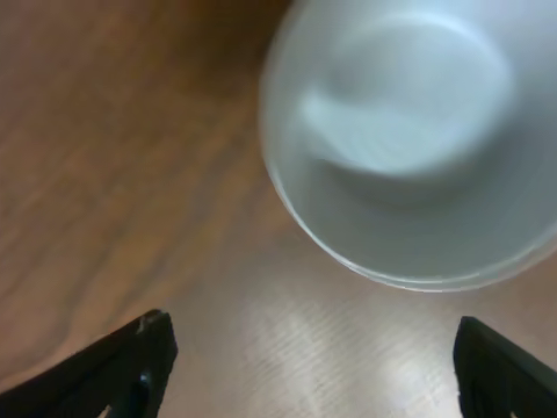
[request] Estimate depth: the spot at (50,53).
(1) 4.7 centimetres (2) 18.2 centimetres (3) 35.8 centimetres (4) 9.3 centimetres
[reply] (2)
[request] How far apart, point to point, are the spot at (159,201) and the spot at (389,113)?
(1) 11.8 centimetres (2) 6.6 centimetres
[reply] (1)
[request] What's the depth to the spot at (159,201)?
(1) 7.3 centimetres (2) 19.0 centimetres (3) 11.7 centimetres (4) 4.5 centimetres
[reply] (2)
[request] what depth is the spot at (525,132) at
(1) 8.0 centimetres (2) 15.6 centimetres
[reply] (2)
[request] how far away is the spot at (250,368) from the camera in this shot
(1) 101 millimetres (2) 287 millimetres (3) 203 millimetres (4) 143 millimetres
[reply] (3)
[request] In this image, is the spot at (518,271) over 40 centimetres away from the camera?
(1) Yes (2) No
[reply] (2)
